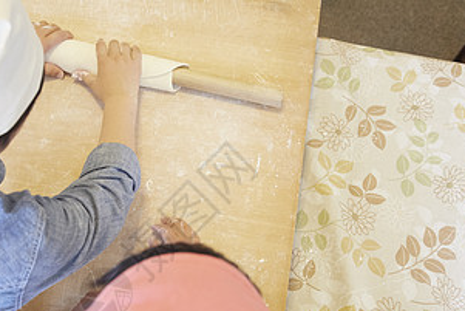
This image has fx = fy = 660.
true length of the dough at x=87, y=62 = 20.0 cm.
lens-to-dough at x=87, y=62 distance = 95.4 cm.
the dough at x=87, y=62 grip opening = 4.0 cm.
